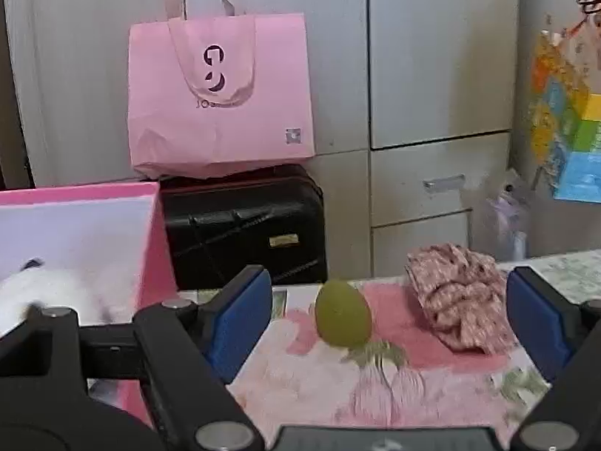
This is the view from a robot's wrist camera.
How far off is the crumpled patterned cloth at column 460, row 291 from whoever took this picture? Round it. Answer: about 15 inches
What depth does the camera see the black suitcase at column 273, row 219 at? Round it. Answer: about 35 inches
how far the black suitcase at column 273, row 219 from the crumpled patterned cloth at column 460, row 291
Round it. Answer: about 22 inches
